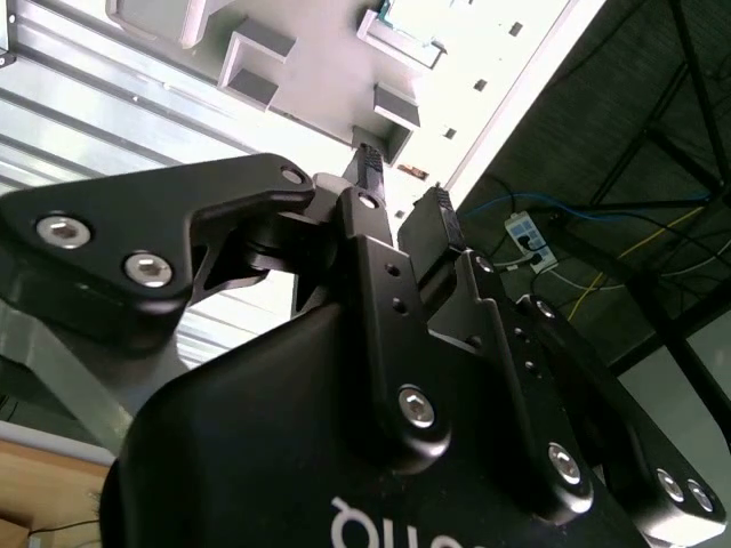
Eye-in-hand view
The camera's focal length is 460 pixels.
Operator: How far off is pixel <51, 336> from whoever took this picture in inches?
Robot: 2.7 inches from the camera.
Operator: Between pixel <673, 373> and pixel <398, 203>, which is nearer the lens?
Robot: Pixel <398, 203>, I think.
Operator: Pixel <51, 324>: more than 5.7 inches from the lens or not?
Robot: No
